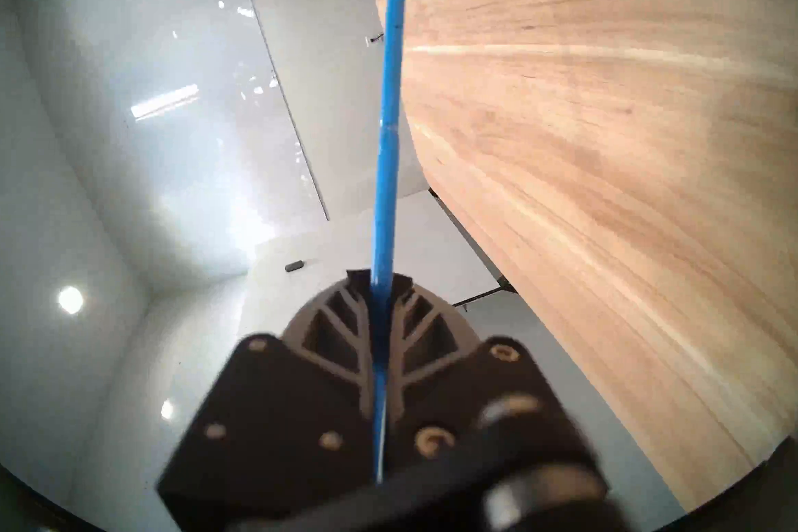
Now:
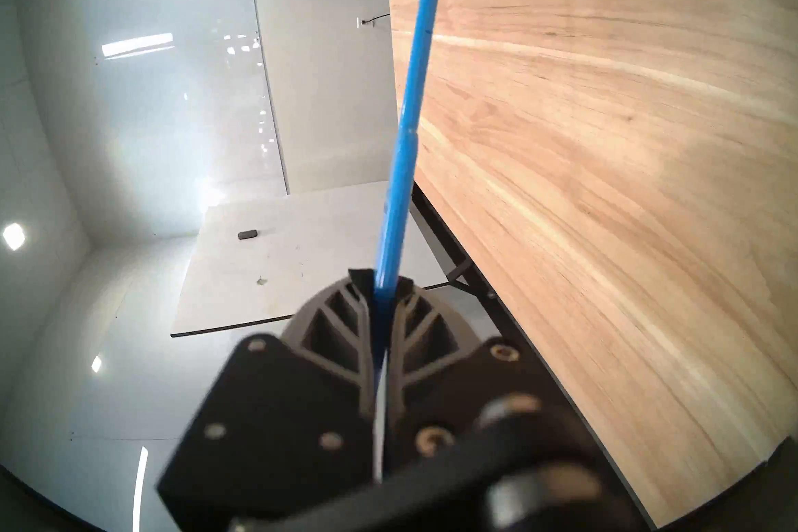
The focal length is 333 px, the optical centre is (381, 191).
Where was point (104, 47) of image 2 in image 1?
[133, 109]
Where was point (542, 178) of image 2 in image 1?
[552, 187]
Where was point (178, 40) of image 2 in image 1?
[203, 90]
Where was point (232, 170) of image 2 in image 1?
[271, 205]
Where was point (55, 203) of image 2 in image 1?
[109, 263]
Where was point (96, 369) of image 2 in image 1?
[167, 418]
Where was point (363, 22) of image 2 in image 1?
[372, 40]
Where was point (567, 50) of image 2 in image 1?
[547, 43]
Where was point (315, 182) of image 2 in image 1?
[353, 204]
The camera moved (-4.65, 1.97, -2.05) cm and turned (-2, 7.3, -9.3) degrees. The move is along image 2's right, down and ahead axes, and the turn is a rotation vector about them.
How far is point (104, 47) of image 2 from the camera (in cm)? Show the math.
Match in image 1: (133, 109)
Lens distortion: too large to triangulate
Depth by eye ~ 192.9 cm
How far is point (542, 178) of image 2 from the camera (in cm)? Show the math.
Match in image 1: (552, 187)
Lens distortion: small
Without the rotation = (552, 187) rotated by (2, -7.3, 9.3) degrees = (501, 199)
Disparity in x = 501 - 542 = -41 px
Pixels from centre = 501 - 381 = 120 px
Depth = (focal length * move right - pixels from centre * move ahead) / disparity = (333 * (-4.65) - 120 * (-2.05)) / (-41) = (-1548.45 - (-246)) / (-41) = -1302.45 / (-41) = 31.8 cm
